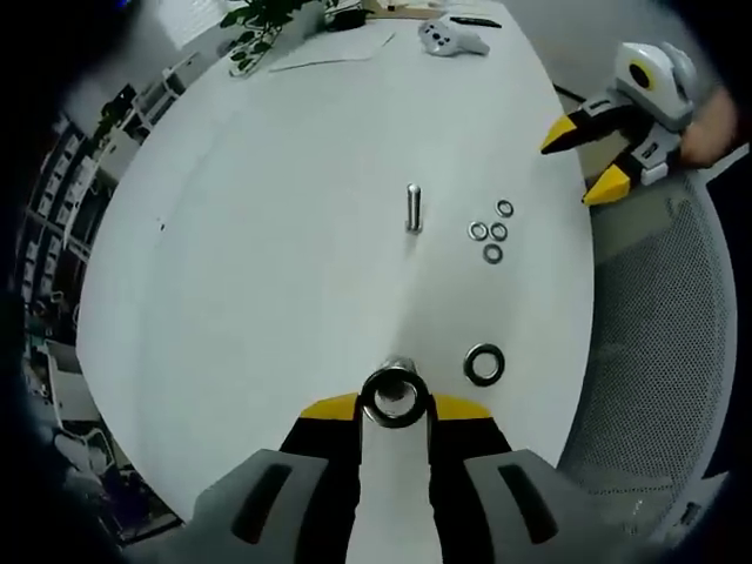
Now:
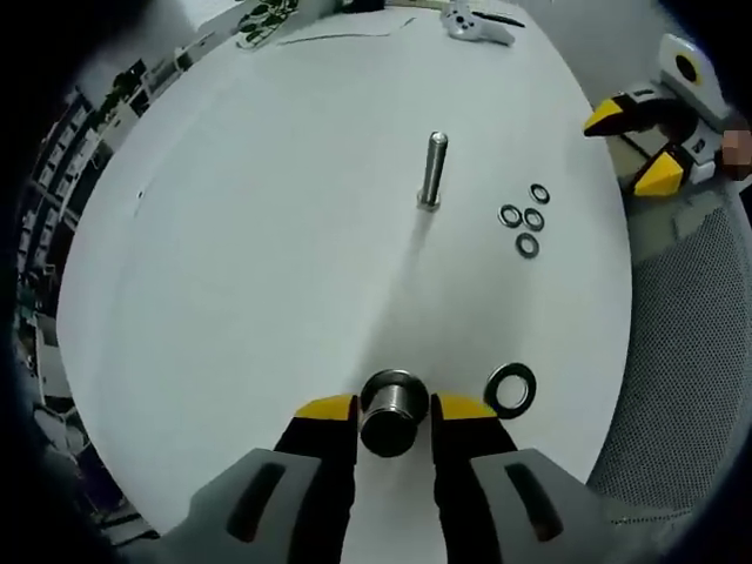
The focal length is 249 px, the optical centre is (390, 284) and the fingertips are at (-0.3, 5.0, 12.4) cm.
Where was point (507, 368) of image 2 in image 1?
[482, 350]
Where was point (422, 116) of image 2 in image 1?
[404, 148]
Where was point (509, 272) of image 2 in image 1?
[480, 278]
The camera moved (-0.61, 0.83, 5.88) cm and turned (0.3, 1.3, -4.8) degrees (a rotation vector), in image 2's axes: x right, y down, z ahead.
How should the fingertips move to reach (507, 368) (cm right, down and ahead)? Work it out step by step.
Match in image 1: (482, 350)
Lens distortion: too large to triangulate
Estimated depth ~ 13.5 cm
Right of the camera ~ 7.2 cm
Down from the camera ~ 5.2 cm
From the fingertips = (right, down, depth) - fingertips = (7.2, 5.2, 13.5) - (-0.3, 5.0, 12.4) = (7.5, 0.2, 1.1) cm
Between the fingers? no
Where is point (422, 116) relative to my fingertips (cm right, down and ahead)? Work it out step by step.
Match in image 1: (404, 148)
Lens distortion: too large to triangulate
Estimated depth ~ 19.1 cm
Right of the camera ~ 2.9 cm
Down from the camera ~ -15.6 cm
From the fingertips = (right, down, depth) - fingertips = (2.9, -15.6, 19.1) - (-0.3, 5.0, 12.4) = (3.2, -20.6, 6.7) cm
Between the fingers? no
